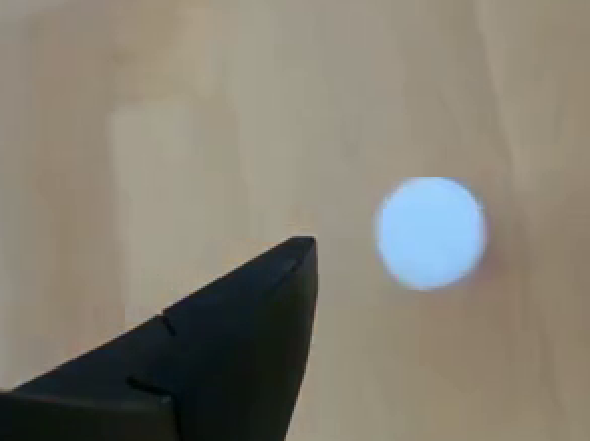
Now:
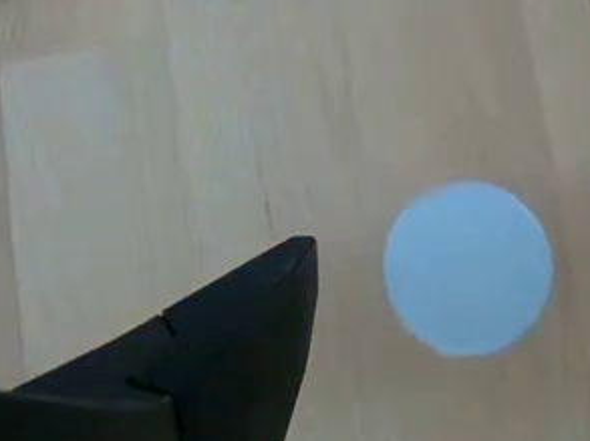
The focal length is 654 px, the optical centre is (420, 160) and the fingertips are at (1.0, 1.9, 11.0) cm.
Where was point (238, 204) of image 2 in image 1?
[275, 212]
